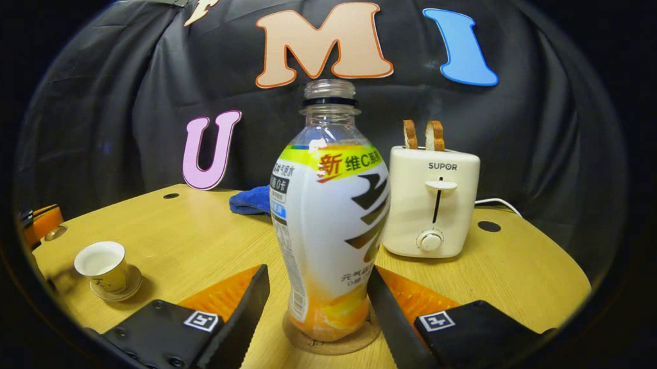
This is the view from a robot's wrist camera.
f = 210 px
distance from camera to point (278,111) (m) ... 0.52
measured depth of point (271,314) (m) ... 0.15
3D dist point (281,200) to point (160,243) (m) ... 0.32
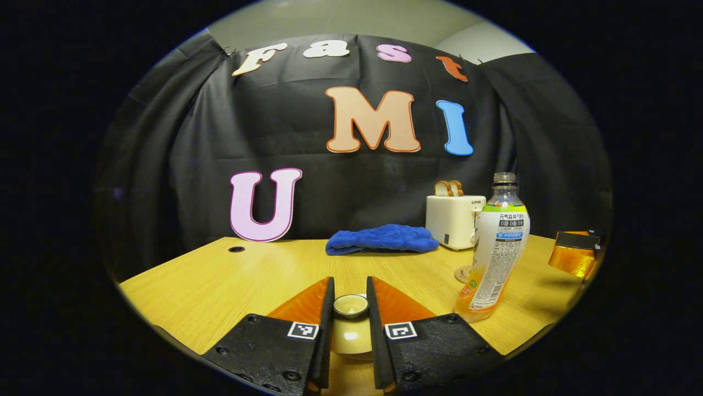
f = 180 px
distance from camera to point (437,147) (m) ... 0.61
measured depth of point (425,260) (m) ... 0.36
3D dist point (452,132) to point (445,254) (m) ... 0.55
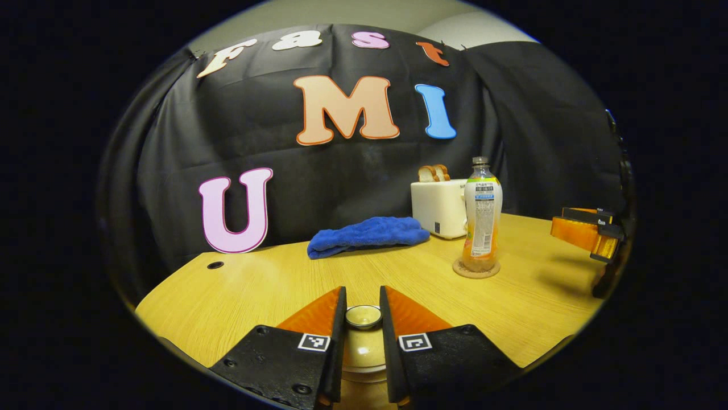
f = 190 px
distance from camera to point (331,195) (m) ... 0.59
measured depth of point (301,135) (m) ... 0.53
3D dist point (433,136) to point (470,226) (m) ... 0.51
